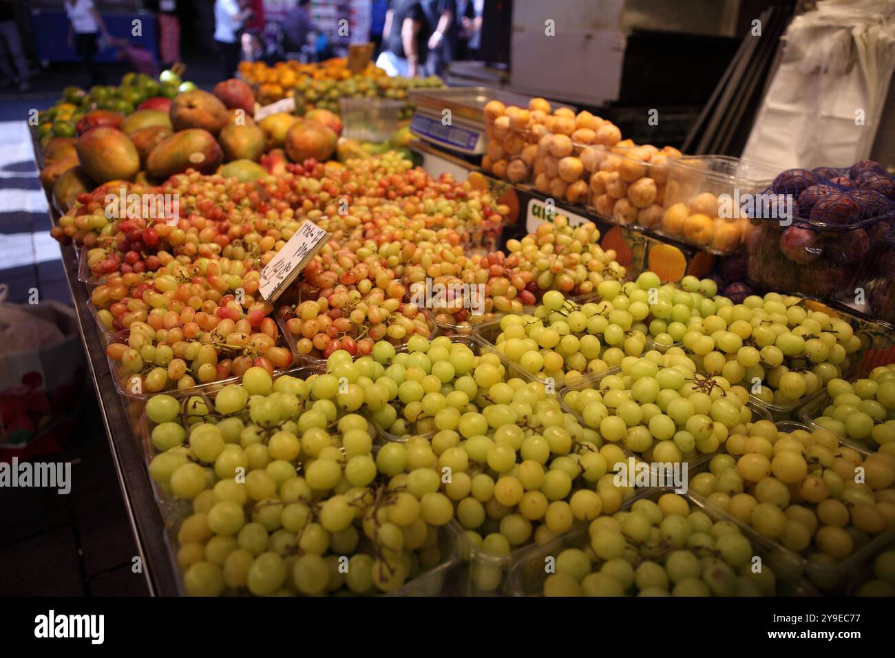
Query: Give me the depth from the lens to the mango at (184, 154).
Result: 0.991 metres from the camera.
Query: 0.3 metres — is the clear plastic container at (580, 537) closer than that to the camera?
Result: No.
